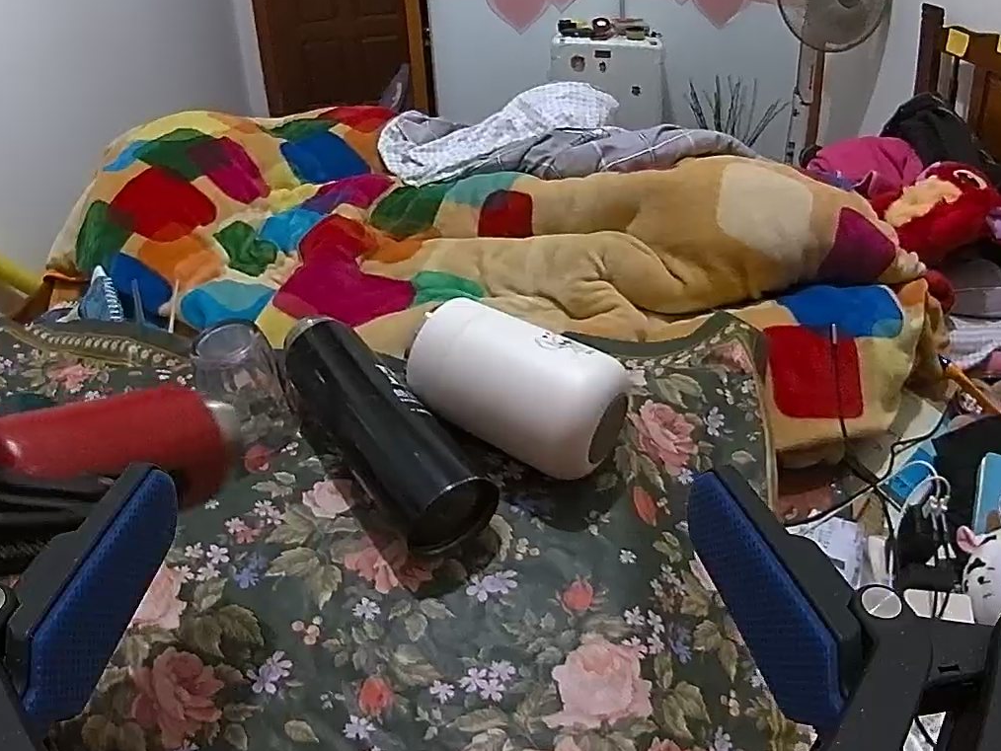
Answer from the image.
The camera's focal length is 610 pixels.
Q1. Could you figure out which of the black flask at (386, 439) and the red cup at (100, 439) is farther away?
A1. The black flask

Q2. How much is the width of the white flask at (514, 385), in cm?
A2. 8.0 cm

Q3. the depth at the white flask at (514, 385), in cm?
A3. 36.3 cm

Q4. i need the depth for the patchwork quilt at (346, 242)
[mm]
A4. 838 mm

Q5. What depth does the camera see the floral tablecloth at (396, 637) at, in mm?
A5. 304 mm

